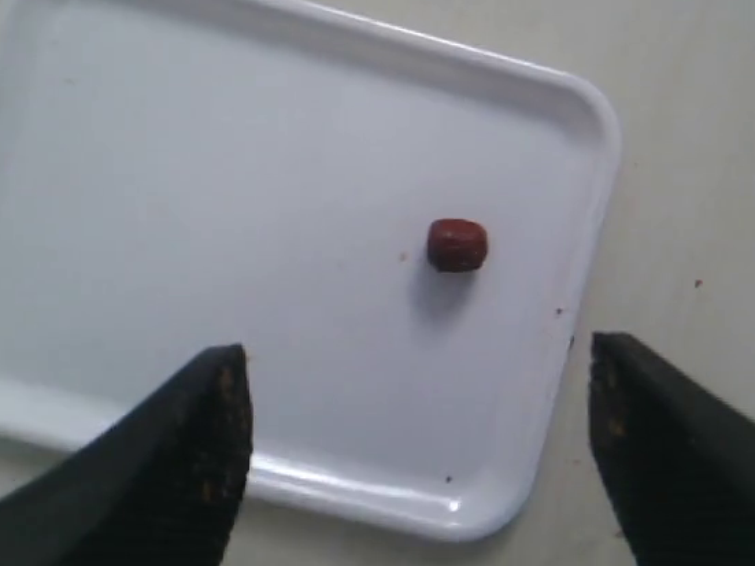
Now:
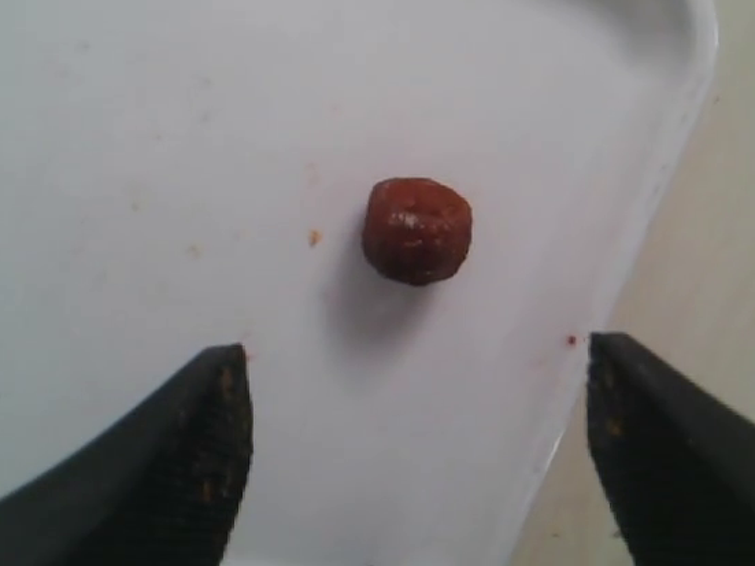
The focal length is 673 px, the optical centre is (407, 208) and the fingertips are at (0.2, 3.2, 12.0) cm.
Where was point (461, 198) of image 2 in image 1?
[480, 227]
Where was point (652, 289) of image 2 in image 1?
[612, 282]
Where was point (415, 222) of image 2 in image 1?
[452, 235]
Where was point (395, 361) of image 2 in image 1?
[452, 328]
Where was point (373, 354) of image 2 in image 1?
[439, 323]
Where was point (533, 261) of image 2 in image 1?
[531, 264]
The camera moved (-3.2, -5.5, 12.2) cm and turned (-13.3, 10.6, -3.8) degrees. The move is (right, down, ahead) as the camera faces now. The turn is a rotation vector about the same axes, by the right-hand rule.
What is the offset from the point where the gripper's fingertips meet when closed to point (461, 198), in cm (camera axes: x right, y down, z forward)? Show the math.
Same point in image 1: (480, 227)
Lens distortion: small
With the camera's turn undone = (480, 227) rotated by (13.3, -10.6, 3.8) degrees = (359, 69)
Parallax in y = 69 − 198 = -129 px
Pixels from centre = 69 − 208 = -139 px
Depth = (focal length × move down − pixels from centre × move ahead) ÷ parallax = (673 × (-5.5) − (-139) × 12.2) ÷ (-129) = (-3701.5 − (-1695.8)) ÷ (-129) = -2005.7 ÷ (-129) = 15.5 cm
Right of the camera = (x − centre x) × depth ÷ focal length = (461 − 407) × 15.5 ÷ 673 = 1.2 cm
Down from the camera = (y − centre y) × depth ÷ focal length = (198 − 208) × 15.5 ÷ 673 = -0.2 cm
Offset = (right, down, depth) − fingertips = (1.2, -0.2, 15.5) − (0.2, 3.2, 12.0) = (1.0, -3.4, 3.5) cm
Between the fingers? no
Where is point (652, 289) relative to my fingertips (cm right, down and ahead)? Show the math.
Same point in image 1: (612, 282)
Lens distortion: small
With the camera's turn undone = (612, 282) rotated by (13.3, -10.6, 3.8) degrees = (481, 134)
Parallax in x = 481 − 652 = -171 px
Pixels from centre = 481 − 407 = 74 px
Depth = (focal length × move right − pixels from centre × move ahead) ÷ parallax = (673 × (-3.2) − 74 × 12.2) ÷ (-171) = (-2153.6 − 902.8) ÷ (-171) = -3056.4 ÷ (-171) = 17.9 cm
Right of the camera = (x − centre x) × depth ÷ focal length = (652 − 407) × 17.9 ÷ 673 = 6.5 cm
Down from the camera = (y − centre y) × depth ÷ focal length = (289 − 208) × 17.9 ÷ 673 = 2.2 cm
Offset = (right, down, depth) − fingertips = (6.5, 2.2, 17.9) − (0.2, 3.2, 12.0) = (6.3, -1.0, 5.9) cm
Between the fingers? no
